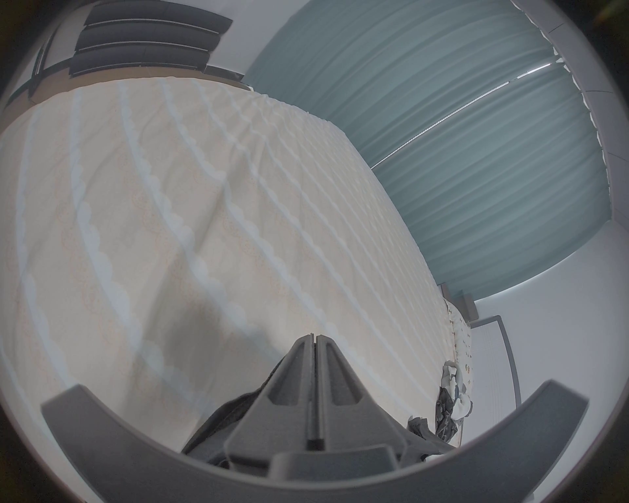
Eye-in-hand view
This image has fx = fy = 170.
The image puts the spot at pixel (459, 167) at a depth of 945 mm.
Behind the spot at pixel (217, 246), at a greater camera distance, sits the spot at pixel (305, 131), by 311 mm.
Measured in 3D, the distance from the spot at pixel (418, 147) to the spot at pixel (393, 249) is 1021 mm.
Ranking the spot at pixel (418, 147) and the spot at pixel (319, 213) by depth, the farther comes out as the spot at pixel (418, 147).
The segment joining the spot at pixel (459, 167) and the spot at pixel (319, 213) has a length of 1369 mm.
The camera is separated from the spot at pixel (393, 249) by 574 mm.
